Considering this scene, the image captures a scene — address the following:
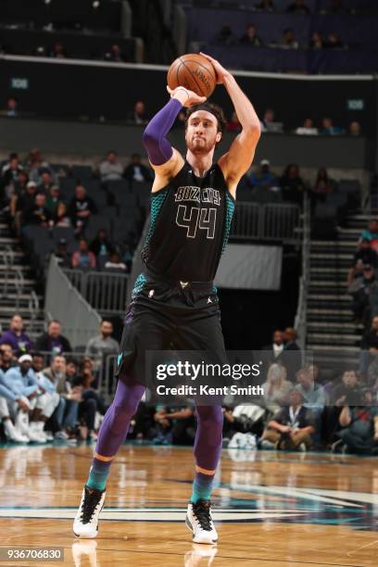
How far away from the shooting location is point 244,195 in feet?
81.7

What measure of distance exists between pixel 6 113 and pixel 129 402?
23247 mm

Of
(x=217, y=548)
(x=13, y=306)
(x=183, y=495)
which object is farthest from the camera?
(x=13, y=306)

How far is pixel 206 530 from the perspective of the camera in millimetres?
5891

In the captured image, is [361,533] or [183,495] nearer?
[361,533]

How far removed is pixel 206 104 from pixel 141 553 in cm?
261

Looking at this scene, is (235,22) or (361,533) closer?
(361,533)

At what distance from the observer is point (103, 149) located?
28719mm

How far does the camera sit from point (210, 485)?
6.27 metres

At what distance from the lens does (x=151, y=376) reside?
6109 millimetres

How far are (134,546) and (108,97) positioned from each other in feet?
80.7

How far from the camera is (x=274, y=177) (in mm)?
26328

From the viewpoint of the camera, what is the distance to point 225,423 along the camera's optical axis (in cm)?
1738

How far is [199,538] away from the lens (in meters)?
5.78

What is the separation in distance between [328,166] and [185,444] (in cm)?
1318

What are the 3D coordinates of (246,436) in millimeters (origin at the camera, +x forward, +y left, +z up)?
(16875, -907, -2401)

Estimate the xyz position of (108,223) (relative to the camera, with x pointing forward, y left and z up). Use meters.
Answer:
(24.08, 1.79, 1.33)

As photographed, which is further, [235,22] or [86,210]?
[235,22]

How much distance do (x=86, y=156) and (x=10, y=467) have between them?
18.8 meters

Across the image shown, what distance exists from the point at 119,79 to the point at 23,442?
1534cm

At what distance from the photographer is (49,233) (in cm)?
2330

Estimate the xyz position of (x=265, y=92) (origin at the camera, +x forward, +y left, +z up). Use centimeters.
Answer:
(2902, -206, 515)

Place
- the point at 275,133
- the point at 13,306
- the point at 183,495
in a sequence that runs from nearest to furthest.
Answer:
the point at 183,495 → the point at 13,306 → the point at 275,133
